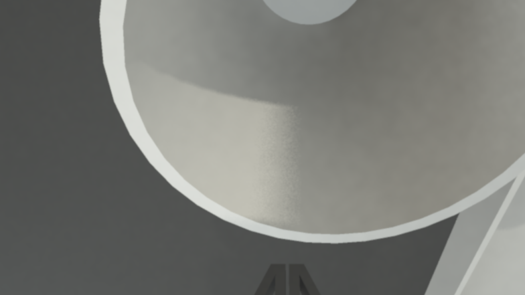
**left or right to line up w/ the cup?**
right

**hmm, the spot at pixel (467, 87)... left of my hand or right?**
right

**Looking down the gripper's axis, how far ahead of the tips is the cup? (Unit: cm) Round it. Leave out the unit.**
3

